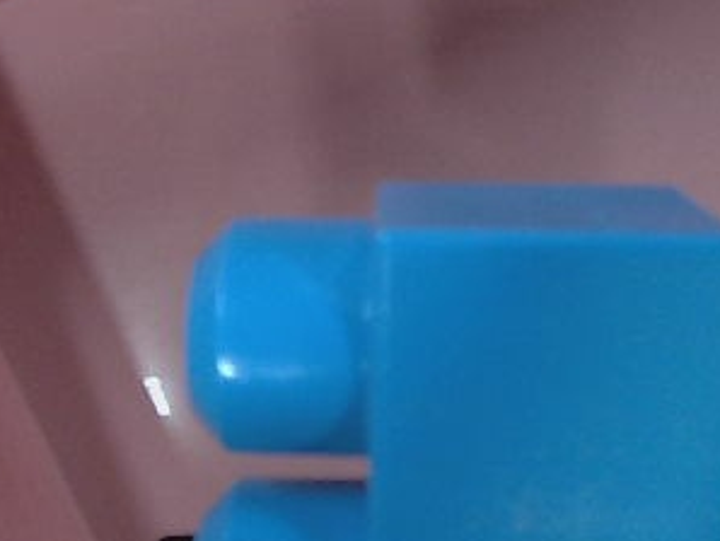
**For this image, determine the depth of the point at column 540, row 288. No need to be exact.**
11 centimetres

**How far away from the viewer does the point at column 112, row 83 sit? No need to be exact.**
26 centimetres

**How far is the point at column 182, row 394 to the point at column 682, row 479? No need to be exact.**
17 centimetres

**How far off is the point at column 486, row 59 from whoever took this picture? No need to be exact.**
26 centimetres

